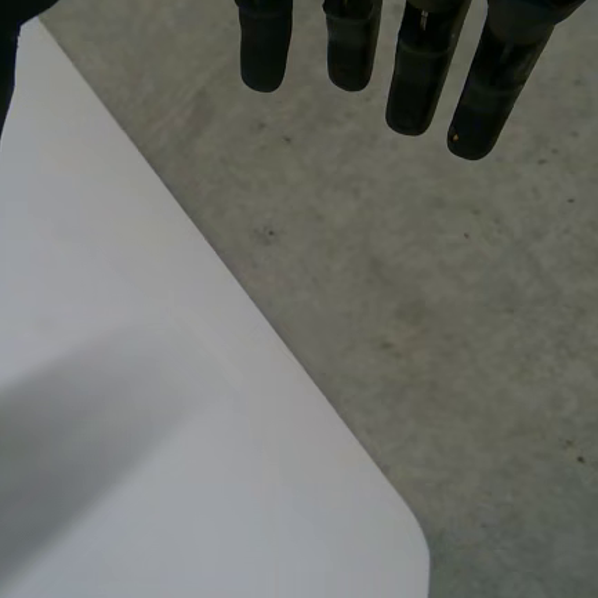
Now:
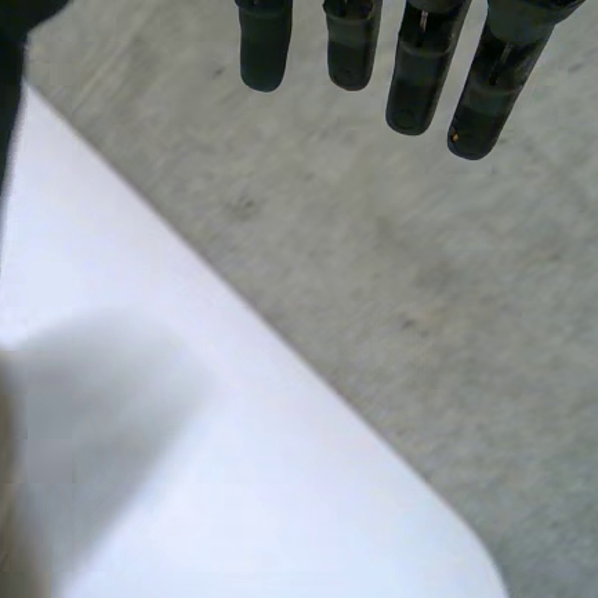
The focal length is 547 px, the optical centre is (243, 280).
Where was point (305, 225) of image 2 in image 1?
[313, 256]
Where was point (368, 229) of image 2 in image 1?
[361, 266]
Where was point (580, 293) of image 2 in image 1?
[526, 342]
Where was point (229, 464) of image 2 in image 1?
[211, 428]
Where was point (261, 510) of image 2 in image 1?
[227, 461]
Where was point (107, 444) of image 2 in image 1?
[128, 399]
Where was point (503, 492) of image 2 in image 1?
[446, 492]
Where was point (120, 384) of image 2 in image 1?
[144, 363]
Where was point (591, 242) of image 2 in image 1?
[539, 303]
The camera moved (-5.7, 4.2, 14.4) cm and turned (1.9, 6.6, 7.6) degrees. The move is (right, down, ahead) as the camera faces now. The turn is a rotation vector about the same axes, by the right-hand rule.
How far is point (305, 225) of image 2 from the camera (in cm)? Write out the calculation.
Same point in image 1: (313, 256)
Lens distortion: small
Corrected for the turn = (313, 256) rotated by (-1.9, -6.6, -7.6) degrees = (247, 269)
Shift in x = 247 - 305 = -58 px
Pixels from centre = 247 - 243 = 4 px
Depth = (focal length * move right - pixels from centre * move ahead) / shift = (547 * (-5.7) - 4 * 14.4) / (-58) = (-3117.9 - 57.6) / (-58) = -3175.5 / (-58) = 54.8 cm
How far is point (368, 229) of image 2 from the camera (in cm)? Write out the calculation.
Same point in image 1: (361, 266)
Lens distortion: small
Corrected for the turn = (361, 266) rotated by (-1.9, -6.6, -7.6) degrees = (295, 273)
Shift in x = 295 - 368 = -73 px
Pixels from centre = 295 - 243 = 52 px
Depth = (focal length * move right - pixels from centre * move ahead) / shift = (547 * (-5.7) - 52 * 14.4) / (-73) = (-3117.9 - 748.8) / (-73) = -3866.7 / (-73) = 53.0 cm
